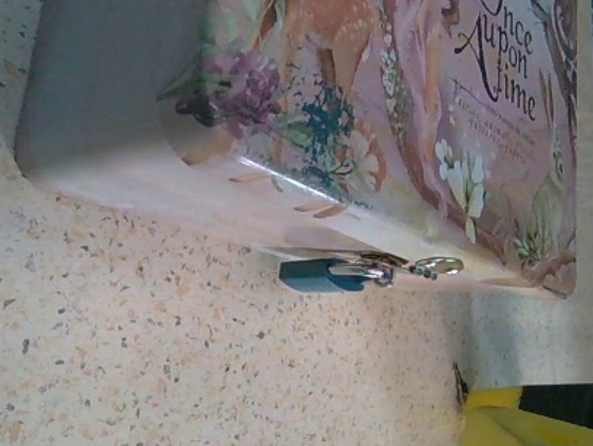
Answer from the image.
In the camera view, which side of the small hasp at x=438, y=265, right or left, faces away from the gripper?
Right.
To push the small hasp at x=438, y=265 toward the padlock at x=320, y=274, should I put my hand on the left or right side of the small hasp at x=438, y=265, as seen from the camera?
Right.
